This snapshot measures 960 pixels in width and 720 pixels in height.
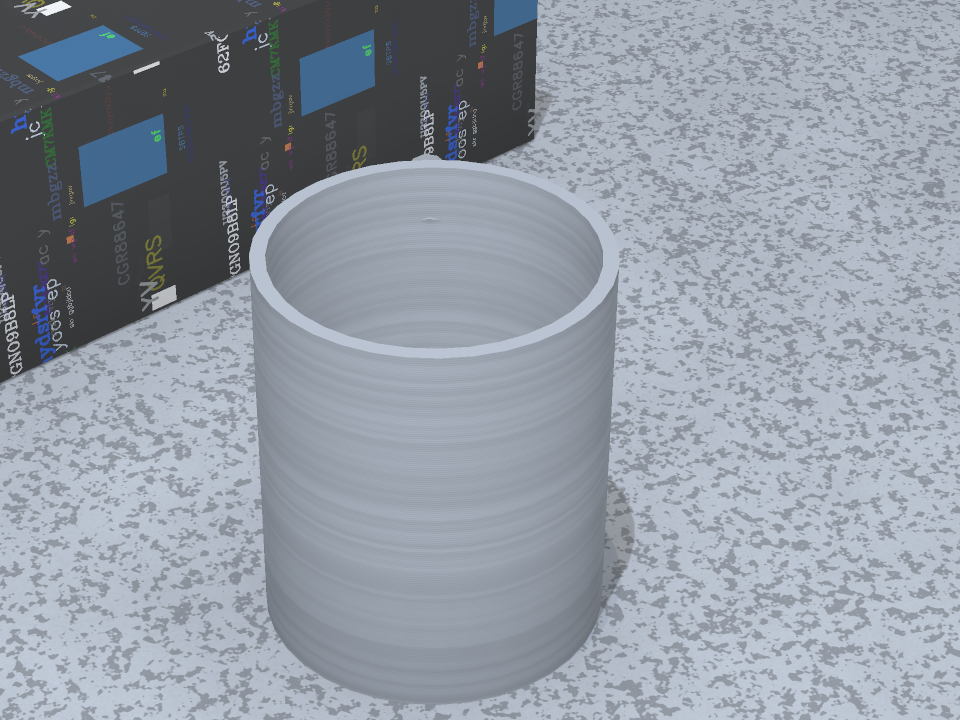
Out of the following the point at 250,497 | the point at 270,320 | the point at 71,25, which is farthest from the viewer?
the point at 71,25

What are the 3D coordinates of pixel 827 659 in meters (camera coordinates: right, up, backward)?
(0.069, -0.060, -0.477)

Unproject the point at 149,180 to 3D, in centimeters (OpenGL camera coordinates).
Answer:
(-7.7, 4.2, -55.5)

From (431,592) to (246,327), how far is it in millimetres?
141

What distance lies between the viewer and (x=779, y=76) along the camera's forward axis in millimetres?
679

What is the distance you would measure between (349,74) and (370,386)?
0.18m

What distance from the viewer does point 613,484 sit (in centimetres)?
52.3

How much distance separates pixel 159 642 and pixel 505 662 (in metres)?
0.07

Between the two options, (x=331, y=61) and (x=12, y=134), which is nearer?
(x=12, y=134)

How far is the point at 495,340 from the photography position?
19.42 inches

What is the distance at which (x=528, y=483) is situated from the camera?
441 mm

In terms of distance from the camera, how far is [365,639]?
459 mm

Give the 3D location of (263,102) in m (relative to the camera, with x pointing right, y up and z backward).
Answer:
(-0.052, 0.061, -0.570)

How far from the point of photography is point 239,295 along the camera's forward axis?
0.58 metres

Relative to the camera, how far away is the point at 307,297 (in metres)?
0.47

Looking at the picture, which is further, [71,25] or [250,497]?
[71,25]

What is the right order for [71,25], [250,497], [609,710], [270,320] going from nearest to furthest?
[270,320], [609,710], [250,497], [71,25]

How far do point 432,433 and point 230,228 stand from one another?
168 mm

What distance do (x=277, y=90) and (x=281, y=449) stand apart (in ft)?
0.48

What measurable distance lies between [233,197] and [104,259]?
3.8 centimetres

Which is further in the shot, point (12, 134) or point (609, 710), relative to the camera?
point (12, 134)

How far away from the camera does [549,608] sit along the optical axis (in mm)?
462

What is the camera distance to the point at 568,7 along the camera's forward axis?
713 millimetres
